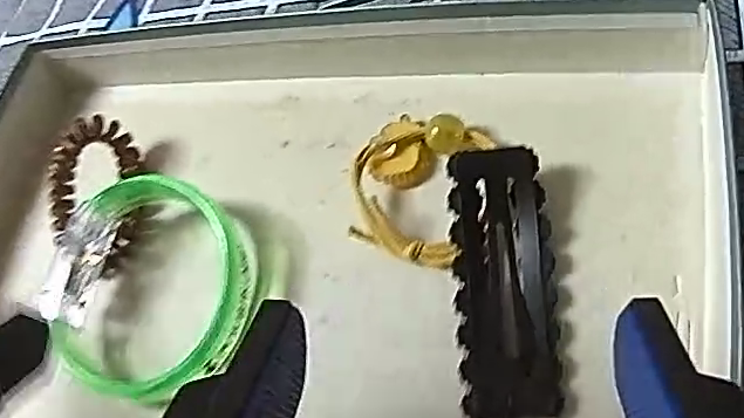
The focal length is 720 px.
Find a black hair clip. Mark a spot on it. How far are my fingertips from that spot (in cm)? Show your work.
Where the fingertips would meet: at (462, 336), depth ≈ 12.9 cm
Black hair clip: at (507, 281), depth ≈ 19.9 cm
Forward = object depth − fingertip depth = 19.9 − 12.9 = 7.0 cm
Right of the fingertips ≈ 1.3 cm
Down from the fingertips ≈ 0.4 cm
Straight-line distance = √(forward² + right² + down²) = √(7.0² + 1.3² + 0.4²) = 7.1 cm
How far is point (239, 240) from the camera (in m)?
0.222
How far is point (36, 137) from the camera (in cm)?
28.6
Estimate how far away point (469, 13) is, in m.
0.231
